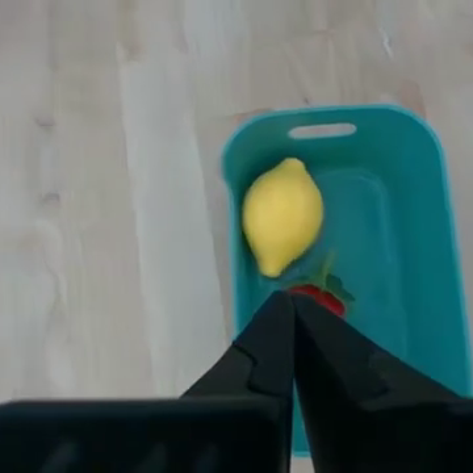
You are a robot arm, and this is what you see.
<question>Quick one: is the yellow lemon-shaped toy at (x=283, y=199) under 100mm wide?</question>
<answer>Yep.</answer>
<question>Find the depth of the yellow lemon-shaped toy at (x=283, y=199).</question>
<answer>Close to 8.5in.</answer>
